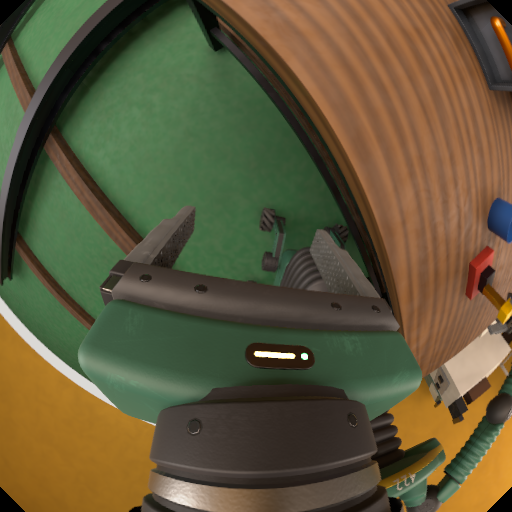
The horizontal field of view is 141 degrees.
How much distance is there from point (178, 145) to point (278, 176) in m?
0.528

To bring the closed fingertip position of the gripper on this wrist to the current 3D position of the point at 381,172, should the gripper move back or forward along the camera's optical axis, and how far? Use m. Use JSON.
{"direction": "forward", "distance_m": 0.055}

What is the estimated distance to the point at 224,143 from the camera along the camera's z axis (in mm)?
889

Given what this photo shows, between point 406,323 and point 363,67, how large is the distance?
1.778 feet

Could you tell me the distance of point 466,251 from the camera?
308 mm

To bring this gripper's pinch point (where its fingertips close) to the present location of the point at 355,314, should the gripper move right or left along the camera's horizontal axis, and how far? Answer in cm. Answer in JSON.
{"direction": "right", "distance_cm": 3.9}

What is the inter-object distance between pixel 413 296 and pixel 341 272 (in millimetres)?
385

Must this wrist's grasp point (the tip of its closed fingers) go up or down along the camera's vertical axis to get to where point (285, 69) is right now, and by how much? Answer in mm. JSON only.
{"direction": "up", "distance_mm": 213}

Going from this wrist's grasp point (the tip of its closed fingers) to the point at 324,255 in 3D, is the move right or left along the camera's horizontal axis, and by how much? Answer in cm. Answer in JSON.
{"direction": "right", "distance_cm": 5.5}

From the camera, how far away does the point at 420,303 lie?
37.8 centimetres

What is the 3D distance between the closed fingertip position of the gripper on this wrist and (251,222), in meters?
0.931

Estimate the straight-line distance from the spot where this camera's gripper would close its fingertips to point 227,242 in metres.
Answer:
0.989

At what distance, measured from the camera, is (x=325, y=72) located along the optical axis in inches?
6.87

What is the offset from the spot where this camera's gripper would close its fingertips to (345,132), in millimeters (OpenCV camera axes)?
(114, -133, 31)

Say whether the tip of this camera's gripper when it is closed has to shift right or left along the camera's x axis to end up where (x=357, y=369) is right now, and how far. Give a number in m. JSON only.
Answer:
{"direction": "right", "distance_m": 0.030}

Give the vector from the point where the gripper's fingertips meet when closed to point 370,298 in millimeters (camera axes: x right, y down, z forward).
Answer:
(52, 43, -102)

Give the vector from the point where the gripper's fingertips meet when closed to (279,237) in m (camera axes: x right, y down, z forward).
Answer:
(0.102, -0.056, 0.708)

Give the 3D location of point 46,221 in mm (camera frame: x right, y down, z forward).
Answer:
(-1641, -270, 1016)

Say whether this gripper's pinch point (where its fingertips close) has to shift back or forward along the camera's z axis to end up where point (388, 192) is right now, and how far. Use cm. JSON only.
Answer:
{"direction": "forward", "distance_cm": 6.9}

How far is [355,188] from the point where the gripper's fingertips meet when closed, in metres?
0.200
